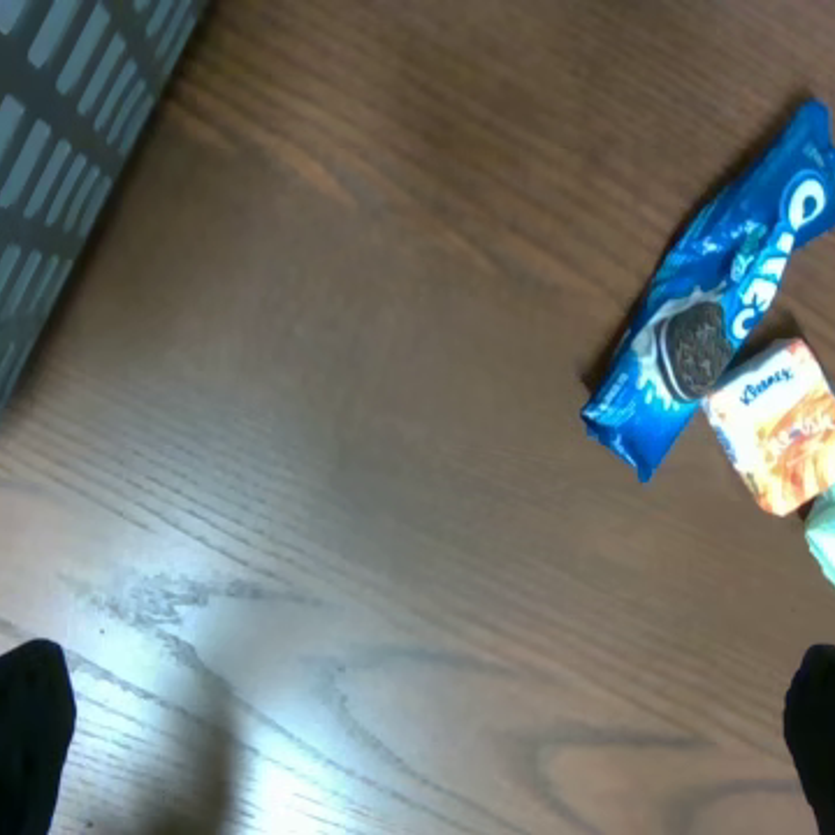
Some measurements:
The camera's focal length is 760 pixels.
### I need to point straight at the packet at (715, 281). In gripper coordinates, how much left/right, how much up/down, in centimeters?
Right by 13.6 centimeters and down by 2.5 centimeters

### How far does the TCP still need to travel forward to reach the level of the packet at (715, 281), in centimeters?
Roughly 27.5 centimeters

